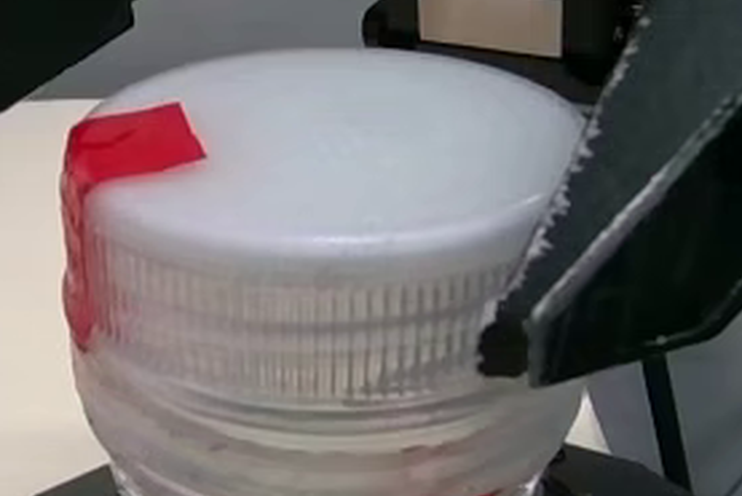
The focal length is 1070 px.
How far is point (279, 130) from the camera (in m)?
0.076
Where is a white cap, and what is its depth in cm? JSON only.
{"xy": [330, 258], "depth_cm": 6.0}
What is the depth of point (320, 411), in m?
0.064
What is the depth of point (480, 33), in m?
0.124
